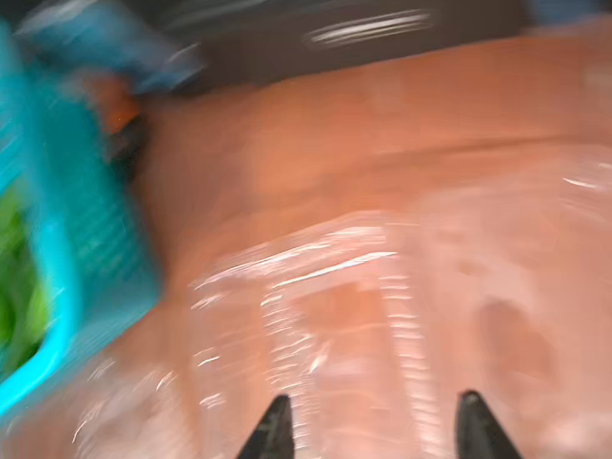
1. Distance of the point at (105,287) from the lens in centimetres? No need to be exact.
The range from the camera to the point at (105,287) is 29 cm.
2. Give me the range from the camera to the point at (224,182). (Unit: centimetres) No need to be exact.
The picture puts the point at (224,182) at a depth of 33 cm.
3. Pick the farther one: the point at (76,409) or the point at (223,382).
Comparing the point at (76,409) with the point at (223,382), the object at greater depth is the point at (76,409).
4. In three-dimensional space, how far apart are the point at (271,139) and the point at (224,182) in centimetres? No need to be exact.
The point at (224,182) lies at a distance from the point at (271,139) of about 5 cm.
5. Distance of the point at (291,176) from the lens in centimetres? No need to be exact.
The distance between the lens and the point at (291,176) is 31 cm.
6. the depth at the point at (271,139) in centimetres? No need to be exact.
In camera coordinates, the point at (271,139) has a depth of 32 cm.
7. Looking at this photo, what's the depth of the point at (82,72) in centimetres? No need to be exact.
From where the picture was taken, the point at (82,72) is about 28 cm away.
